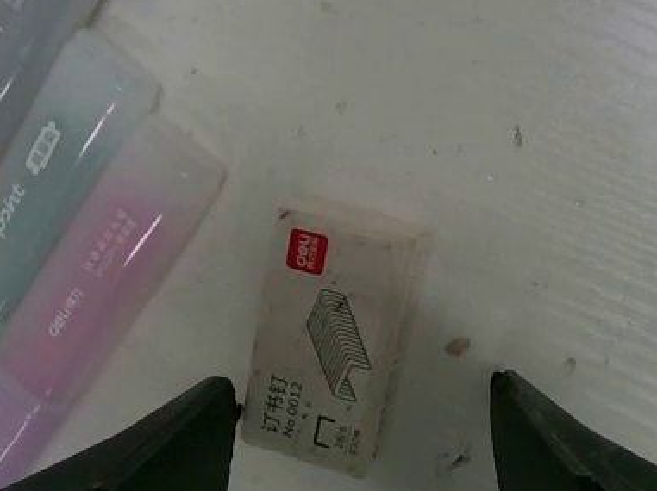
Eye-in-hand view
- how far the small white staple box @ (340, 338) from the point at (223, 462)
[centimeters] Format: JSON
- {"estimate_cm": 3.4}
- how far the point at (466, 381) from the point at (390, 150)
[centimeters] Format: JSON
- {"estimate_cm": 5.4}
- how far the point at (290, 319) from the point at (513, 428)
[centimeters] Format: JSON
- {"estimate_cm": 5.3}
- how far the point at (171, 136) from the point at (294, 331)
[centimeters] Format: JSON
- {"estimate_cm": 5.4}
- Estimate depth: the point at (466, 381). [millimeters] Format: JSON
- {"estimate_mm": 149}
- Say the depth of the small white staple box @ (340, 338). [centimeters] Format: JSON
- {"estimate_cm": 14.3}
